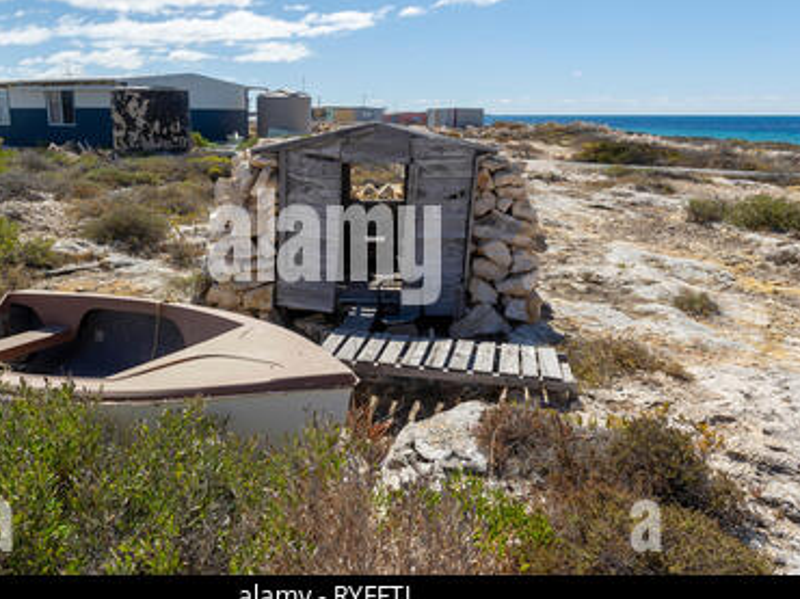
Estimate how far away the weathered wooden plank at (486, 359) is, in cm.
585.2
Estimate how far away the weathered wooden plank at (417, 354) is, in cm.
601.6
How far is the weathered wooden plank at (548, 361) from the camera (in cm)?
570.3
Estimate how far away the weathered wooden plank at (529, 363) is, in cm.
572.3
